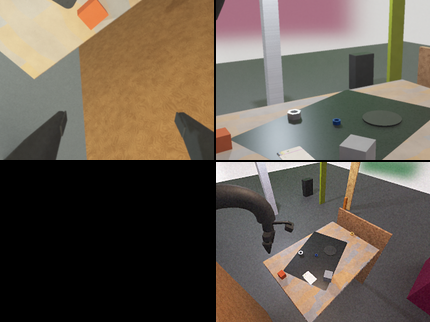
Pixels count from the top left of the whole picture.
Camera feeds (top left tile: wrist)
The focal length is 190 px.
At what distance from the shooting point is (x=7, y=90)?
1.29 metres

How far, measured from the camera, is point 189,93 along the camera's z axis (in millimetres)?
394

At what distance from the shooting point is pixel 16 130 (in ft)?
4.94

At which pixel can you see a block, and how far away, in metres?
[92, 12], 0.322 metres

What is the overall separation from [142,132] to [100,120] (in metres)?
0.14

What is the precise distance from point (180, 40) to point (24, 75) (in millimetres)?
1041

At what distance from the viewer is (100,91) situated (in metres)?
0.58

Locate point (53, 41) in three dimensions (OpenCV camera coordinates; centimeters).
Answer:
(-10.8, -7.7, 37.7)

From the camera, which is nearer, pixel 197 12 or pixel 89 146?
pixel 89 146

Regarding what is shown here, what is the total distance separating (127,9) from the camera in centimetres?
36.3

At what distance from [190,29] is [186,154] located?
0.35 metres

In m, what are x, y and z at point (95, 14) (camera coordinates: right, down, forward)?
(-0.020, -0.113, 0.325)

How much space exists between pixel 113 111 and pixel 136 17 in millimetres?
452

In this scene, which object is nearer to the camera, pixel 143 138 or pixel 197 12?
pixel 143 138

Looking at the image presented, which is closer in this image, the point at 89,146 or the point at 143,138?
the point at 143,138

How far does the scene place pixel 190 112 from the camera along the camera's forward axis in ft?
1.20

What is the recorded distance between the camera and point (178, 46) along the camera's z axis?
1.675ft

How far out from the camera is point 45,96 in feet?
4.48
